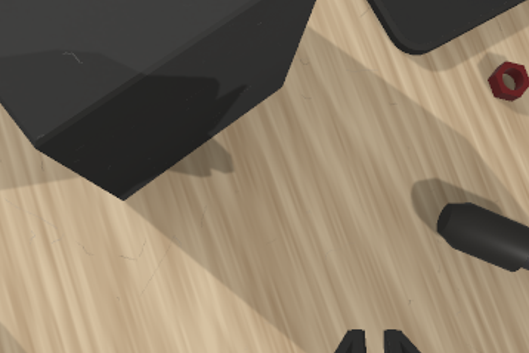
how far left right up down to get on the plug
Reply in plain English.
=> Centering the claw on the plug means moving it 0.044 metres to the right and 0.003 metres up.
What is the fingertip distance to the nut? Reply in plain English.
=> The separation between the fingertips and the nut measures 0.128 metres.
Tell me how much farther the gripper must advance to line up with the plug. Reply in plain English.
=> To be level with the plug, the gripper must still advance 0.059 metres.
